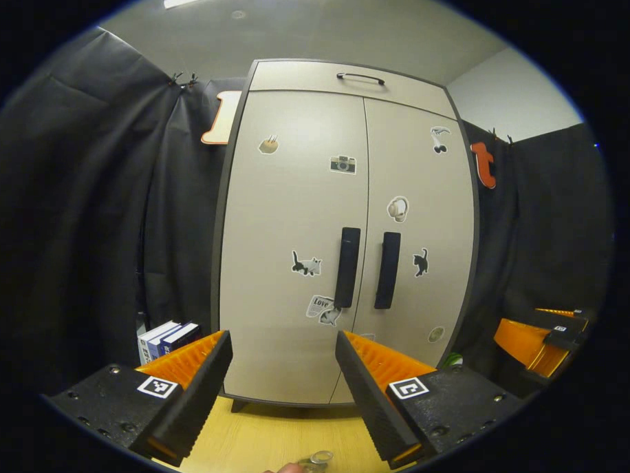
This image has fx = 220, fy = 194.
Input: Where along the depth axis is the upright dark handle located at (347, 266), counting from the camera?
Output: 35.1 centimeters
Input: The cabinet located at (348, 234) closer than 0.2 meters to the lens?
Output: no
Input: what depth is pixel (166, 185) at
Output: 64.5 centimeters
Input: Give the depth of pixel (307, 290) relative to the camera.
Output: 36.0 centimeters
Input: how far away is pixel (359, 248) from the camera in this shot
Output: 36.5 centimeters
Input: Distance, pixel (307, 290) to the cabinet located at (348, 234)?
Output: 12.6 centimeters
